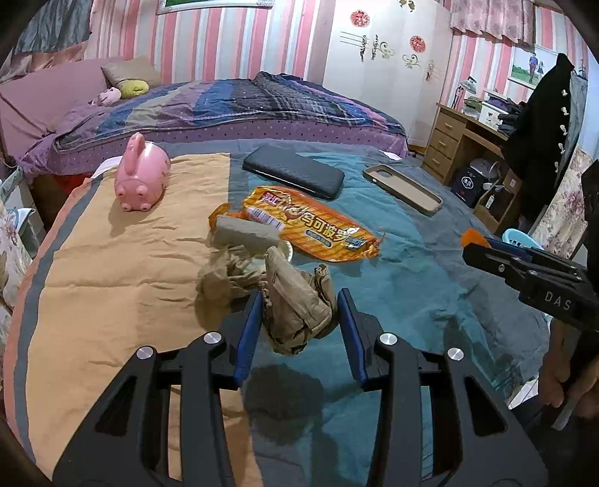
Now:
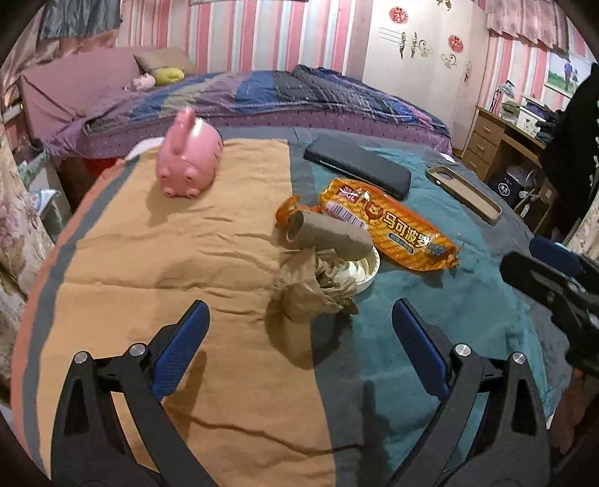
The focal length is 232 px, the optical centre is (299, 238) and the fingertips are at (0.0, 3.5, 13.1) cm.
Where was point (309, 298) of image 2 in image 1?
[219, 283]
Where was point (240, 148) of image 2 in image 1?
[188, 163]
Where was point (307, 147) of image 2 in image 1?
[245, 159]
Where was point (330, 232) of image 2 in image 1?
[239, 232]
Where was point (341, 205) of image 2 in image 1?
[261, 208]
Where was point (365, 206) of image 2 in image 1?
[285, 208]
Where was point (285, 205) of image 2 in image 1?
[215, 213]
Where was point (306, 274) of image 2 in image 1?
[219, 266]
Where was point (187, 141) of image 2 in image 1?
[138, 163]
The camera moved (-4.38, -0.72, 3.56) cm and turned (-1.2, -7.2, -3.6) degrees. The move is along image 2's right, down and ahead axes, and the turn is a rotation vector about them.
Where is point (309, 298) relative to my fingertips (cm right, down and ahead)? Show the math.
Match in image 1: (219, 283)
Lens distortion: too large to triangulate
Depth ≈ 12.6 cm
Right of the camera = (x − centre x) × depth / focal length = (309 − 299) × 12.6 / 232 = 0.5 cm
Down from the camera = (y − centre y) × depth / focal length = (298 − 238) × 12.6 / 232 = 3.3 cm
Offset = (right, down, depth) − fingertips = (0.5, 3.3, 12.6) − (0.0, 3.5, 13.1) = (0.5, -0.2, -0.5) cm
Between the fingers? yes
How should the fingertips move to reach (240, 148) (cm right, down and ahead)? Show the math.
Match in image 1: (188, 163)
Lens distortion: too large to triangulate
Depth ≈ 31.1 cm
Right of the camera ≈ -8.5 cm
Down from the camera ≈ -13.1 cm
Offset = (right, down, depth) − fingertips = (-8.5, -13.1, 31.1) − (0.0, 3.5, 13.1) = (-8.5, -16.6, 18.0) cm
Between the fingers? no
